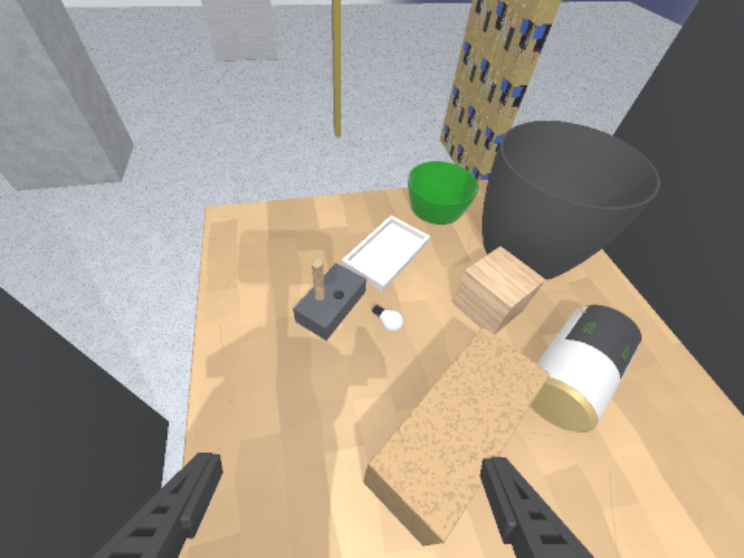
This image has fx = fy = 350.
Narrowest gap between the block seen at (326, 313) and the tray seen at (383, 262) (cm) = 1.4
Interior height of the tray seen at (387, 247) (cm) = 0.8
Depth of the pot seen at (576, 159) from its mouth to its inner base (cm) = 13.8
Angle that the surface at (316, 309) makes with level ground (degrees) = 0
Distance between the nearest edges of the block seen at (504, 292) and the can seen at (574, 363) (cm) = 4.2
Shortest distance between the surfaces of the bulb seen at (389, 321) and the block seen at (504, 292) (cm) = 7.3
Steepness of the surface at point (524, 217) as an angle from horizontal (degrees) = 86
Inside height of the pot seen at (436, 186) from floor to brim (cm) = 4.4
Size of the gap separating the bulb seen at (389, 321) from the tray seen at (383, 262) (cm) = 2.8
